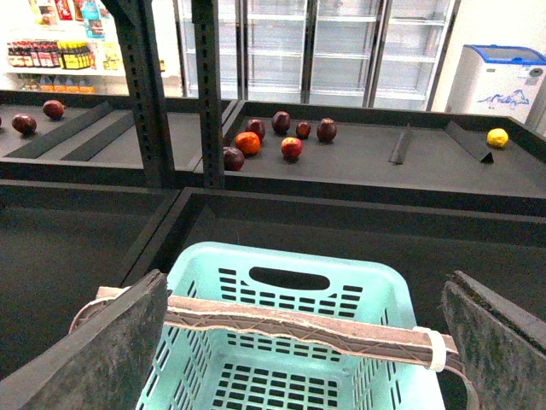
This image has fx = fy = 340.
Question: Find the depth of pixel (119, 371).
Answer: 7.5 cm

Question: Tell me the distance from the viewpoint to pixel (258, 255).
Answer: 47.4 cm

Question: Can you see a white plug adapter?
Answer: nope

